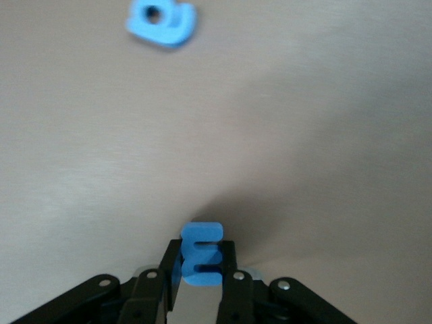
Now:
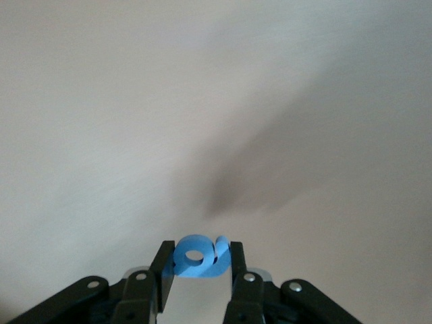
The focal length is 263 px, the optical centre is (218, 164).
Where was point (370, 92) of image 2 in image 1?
out of view
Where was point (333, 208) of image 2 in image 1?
[95, 41]
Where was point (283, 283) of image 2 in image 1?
on the gripper
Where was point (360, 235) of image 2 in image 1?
[129, 86]
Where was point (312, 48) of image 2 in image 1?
out of view
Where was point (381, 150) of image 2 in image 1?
out of view
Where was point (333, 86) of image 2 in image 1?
out of view
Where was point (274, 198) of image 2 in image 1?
[19, 14]
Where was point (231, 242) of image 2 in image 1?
on the gripper
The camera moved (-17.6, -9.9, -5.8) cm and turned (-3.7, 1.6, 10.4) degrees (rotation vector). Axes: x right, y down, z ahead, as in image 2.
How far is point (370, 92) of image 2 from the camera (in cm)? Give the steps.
Same point in image 1: out of view, so can't triangulate
Depth by eye ≈ 18.2 cm
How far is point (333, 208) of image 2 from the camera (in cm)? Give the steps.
Same point in image 1: (95, 41)
Lens distortion: small
With the camera's turn undone = (95, 41) rotated by (3.7, -1.6, -10.4) degrees = (59, 44)
Disparity in x = 59 - 333 = -274 px
Pixels from centre = 59 - 218 = -159 px
Depth = (focal length × move right - pixels from centre × move ahead) / disparity = (263 × (-17.6) - (-159) × (-5.8)) / (-274) = (-4628.8 - 922.2) / (-274) = -5551 / (-274) = 20.3 cm
